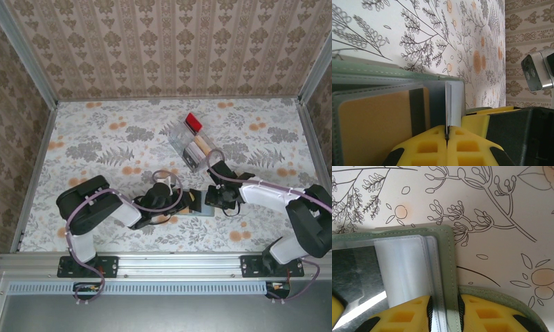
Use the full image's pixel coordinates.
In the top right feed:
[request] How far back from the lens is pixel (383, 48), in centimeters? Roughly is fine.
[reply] about 8 centimeters
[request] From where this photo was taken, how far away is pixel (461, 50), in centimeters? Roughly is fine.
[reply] about 17 centimeters
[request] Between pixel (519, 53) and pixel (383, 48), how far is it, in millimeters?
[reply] about 601 millimeters
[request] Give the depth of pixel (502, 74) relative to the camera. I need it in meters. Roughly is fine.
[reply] about 0.46 meters
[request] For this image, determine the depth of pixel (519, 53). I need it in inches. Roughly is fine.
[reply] about 22 inches
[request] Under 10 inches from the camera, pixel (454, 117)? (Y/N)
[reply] Y
